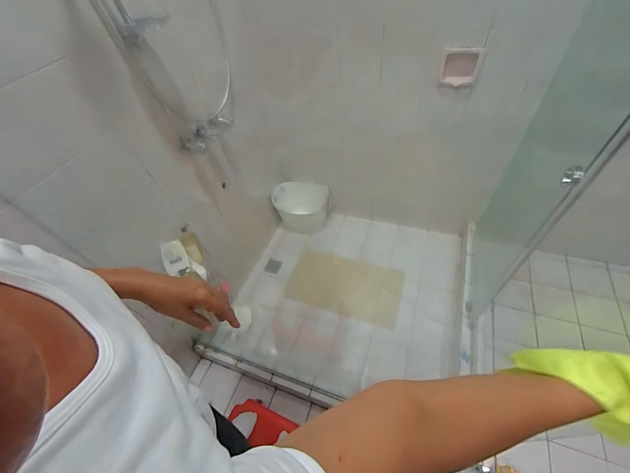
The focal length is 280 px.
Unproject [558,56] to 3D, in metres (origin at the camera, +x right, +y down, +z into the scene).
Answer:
(0.977, -0.723, 1.115)

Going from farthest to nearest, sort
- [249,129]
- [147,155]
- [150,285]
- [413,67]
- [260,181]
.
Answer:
[260,181], [249,129], [413,67], [147,155], [150,285]

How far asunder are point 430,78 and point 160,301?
4.900 ft

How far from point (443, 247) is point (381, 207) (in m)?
0.524

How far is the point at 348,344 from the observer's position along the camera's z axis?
1.548 metres

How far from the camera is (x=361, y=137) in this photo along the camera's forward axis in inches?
69.37

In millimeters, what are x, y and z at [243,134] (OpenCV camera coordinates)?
(-449, -647, 1757)

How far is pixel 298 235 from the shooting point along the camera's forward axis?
217.2 centimetres

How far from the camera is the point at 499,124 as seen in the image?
1.424m

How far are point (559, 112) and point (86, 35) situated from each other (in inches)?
70.99

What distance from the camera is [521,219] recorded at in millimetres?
1672

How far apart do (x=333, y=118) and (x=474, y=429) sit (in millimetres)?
1725

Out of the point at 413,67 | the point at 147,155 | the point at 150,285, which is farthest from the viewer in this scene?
the point at 413,67

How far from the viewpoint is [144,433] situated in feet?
0.539

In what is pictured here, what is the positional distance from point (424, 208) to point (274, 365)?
4.712 ft

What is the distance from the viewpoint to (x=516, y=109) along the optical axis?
52.41 inches

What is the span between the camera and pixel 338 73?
1.489m

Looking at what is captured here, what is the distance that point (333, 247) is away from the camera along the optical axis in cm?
208.5

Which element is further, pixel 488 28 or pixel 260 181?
pixel 260 181

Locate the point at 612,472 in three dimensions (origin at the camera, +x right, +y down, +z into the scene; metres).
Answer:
(1.290, 1.025, 1.206)

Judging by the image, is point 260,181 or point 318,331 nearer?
point 318,331

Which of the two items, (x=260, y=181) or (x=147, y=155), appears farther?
(x=260, y=181)

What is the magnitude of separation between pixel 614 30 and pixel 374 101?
3.000 feet
